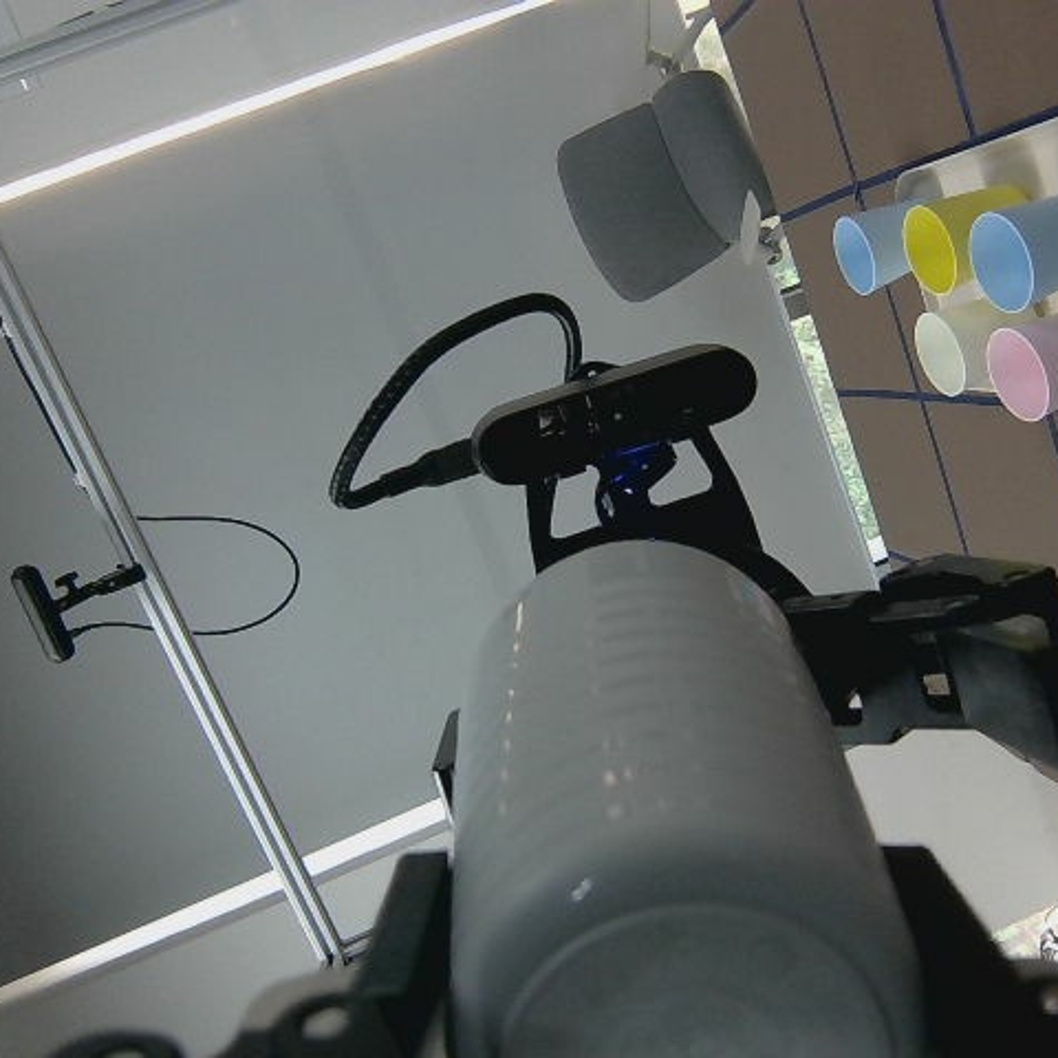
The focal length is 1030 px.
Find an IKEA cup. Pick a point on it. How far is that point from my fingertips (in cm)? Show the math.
Where the fingertips would meet: pixel (663, 898), depth ≈ 16.0 cm
IKEA cup: pixel (1032, 247), depth ≈ 71.7 cm
Ahead = object depth - fingertip depth = 71.7 - 16.0 = 55.7 cm
Right of the fingertips ≈ 29.9 cm
Down from the fingertips ≈ -25.4 cm
Straight-line distance = √(ahead² + right² + down²) = √(55.7² + 29.9² + (-25.4)²) = 68.1 cm
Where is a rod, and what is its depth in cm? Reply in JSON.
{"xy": [95, 479], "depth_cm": 123.9}
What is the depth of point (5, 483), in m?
2.33
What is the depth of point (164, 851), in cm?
255.5
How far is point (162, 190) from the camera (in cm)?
225.1
